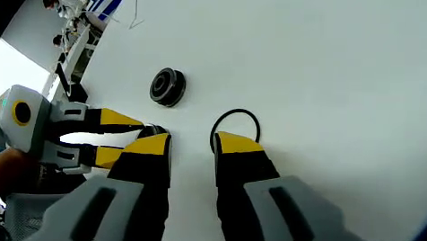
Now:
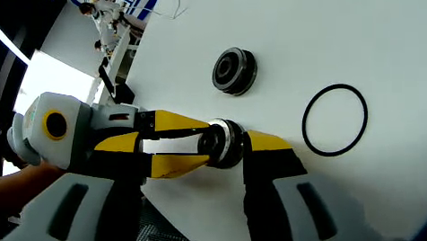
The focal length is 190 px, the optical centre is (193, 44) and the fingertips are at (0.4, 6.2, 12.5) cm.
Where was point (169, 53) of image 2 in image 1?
[121, 62]
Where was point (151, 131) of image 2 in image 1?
[96, 125]
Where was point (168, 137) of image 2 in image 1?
[110, 132]
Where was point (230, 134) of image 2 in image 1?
[161, 134]
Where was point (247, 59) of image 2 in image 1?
[177, 79]
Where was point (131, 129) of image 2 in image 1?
[81, 122]
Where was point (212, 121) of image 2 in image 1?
[146, 124]
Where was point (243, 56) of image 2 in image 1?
[174, 76]
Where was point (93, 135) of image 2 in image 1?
[51, 125]
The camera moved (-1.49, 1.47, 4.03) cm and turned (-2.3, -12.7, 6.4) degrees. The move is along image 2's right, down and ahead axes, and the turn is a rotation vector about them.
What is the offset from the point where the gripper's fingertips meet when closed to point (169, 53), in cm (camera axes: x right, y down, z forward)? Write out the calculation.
Match in image 1: (121, 62)
Lens distortion: small
With the camera's turn undone = (121, 62) rotated by (2.3, 12.7, -6.4) degrees = (168, 59)
Parallax in y = 59 − 53 = 6 px, too small to triangulate
Depth ≈ 37.6 cm
Right of the camera ≈ -4.6 cm
Down from the camera ≈ 1.7 cm
Offset = (right, down, depth) − fingertips = (-4.6, 1.7, 37.6) − (0.4, 6.2, 12.5) = (-5.0, -4.5, 25.1) cm
Is that point where the fingertips would close? no
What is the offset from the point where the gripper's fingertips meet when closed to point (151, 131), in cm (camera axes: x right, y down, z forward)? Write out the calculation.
Match in image 1: (96, 125)
Lens distortion: too large to triangulate
Depth ≈ 14.6 cm
Right of the camera ≈ -3.5 cm
Down from the camera ≈ 7.3 cm
Offset = (right, down, depth) − fingertips = (-3.5, 7.3, 14.6) − (0.4, 6.2, 12.5) = (-3.9, 1.1, 2.1) cm
Is that point where the fingertips would close? no
